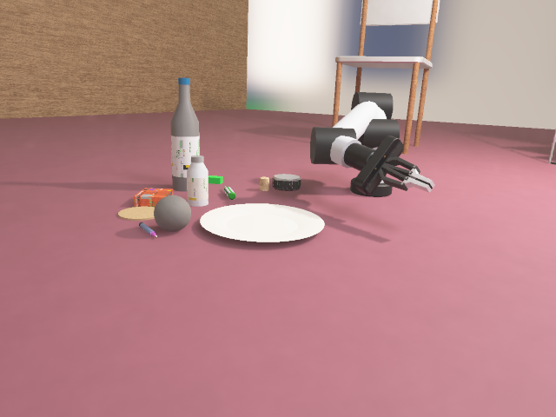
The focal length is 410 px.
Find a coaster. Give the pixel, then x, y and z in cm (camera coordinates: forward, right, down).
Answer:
(137,214), at (90.9, -31.0, 1.2)

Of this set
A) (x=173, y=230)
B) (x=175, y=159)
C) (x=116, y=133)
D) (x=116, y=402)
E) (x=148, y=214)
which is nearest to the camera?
(x=116, y=402)

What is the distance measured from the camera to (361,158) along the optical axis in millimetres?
930

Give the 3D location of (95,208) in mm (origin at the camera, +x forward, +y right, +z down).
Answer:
(953, -424, -1)

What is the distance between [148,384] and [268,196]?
75.6 cm

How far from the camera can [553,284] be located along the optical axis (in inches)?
25.86

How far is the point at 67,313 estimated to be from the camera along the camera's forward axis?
20.32 inches

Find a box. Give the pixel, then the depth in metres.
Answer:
(151, 196), 0.969 metres

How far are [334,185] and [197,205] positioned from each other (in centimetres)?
47.7

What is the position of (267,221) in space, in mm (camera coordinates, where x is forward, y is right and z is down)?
(899, -24, 28)

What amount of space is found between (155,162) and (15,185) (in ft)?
1.691

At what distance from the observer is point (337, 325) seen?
0.515 m

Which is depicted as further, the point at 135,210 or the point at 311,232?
the point at 135,210

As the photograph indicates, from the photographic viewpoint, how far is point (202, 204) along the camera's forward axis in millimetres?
1005

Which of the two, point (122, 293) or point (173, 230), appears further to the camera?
point (173, 230)

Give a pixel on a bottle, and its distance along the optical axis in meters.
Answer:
[183, 136], 1.096 meters

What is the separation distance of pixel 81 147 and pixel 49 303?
1474 mm

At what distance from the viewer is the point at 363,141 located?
44.66 inches

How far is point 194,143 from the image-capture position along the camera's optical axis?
3.655 feet

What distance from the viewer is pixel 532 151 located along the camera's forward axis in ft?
7.827
